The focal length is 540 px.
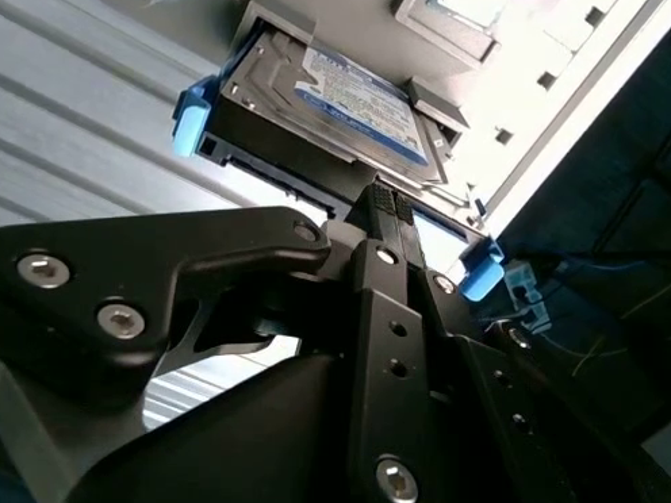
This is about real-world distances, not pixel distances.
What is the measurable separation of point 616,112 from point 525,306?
1.660ft

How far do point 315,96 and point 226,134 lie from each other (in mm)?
48

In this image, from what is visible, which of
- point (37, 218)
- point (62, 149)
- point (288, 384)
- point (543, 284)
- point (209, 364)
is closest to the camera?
point (288, 384)

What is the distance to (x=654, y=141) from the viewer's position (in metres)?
1.137

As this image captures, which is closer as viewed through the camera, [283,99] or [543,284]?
[283,99]

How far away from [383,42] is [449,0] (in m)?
0.041

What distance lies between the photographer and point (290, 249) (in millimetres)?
106

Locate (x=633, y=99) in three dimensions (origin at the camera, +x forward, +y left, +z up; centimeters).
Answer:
(109.4, -62.1, 31.7)

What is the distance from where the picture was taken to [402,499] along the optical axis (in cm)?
6.3

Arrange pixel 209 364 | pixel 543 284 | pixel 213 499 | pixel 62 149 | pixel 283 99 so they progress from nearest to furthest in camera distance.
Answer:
pixel 213 499 < pixel 283 99 < pixel 62 149 < pixel 209 364 < pixel 543 284

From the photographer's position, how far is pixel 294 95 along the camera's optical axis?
7.50 inches

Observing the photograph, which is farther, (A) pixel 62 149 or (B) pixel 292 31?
(A) pixel 62 149

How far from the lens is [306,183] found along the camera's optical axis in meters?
0.175

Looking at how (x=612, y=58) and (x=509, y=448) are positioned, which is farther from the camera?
(x=612, y=58)

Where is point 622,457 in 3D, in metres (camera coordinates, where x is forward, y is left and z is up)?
(0.091, -0.050, -0.036)

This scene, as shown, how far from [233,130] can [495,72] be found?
0.634 ft

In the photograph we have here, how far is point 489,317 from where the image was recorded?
140.7cm

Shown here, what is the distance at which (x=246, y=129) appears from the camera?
16.6cm

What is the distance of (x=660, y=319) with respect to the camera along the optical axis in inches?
54.43

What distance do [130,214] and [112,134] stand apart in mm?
55

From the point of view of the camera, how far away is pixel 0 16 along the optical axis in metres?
0.295

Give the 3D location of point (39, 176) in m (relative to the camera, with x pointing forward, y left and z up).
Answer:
(0.343, 0.188, 0.048)

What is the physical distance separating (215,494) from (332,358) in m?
0.034
